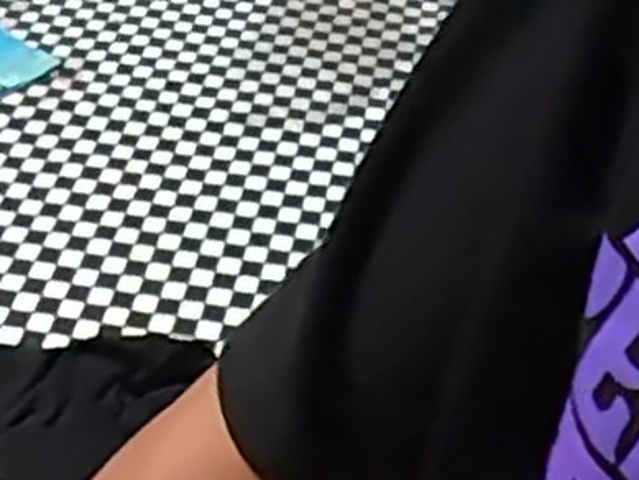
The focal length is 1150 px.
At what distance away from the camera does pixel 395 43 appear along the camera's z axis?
3.073 feet

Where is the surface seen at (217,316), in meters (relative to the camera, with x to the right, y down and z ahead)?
(-0.059, 0.044, 0.666)

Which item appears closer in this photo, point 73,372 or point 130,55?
point 73,372

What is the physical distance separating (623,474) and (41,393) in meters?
0.38

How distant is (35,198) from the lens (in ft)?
2.41

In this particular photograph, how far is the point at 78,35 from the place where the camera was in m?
0.90

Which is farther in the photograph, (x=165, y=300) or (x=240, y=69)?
(x=240, y=69)

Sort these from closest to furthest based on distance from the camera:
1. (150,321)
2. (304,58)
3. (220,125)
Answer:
(150,321) < (220,125) < (304,58)

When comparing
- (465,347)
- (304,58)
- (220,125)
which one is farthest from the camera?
(304,58)

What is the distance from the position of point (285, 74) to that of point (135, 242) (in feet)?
0.76

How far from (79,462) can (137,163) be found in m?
0.28

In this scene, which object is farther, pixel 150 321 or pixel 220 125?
pixel 220 125

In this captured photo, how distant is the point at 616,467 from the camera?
24.2 centimetres

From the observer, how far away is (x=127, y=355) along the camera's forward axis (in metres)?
0.60

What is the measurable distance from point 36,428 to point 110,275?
0.15 m

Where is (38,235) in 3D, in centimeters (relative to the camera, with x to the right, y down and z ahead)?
(-17.5, -0.2, 70.2)

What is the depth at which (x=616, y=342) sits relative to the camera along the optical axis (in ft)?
0.78

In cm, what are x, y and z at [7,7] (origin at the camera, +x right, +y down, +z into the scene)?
(-25.7, -19.2, 91.9)

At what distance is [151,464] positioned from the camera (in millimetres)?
333

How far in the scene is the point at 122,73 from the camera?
85.4 cm

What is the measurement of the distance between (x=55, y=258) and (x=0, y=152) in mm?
121

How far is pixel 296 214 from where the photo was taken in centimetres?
74.5

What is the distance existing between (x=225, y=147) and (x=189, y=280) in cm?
14.2
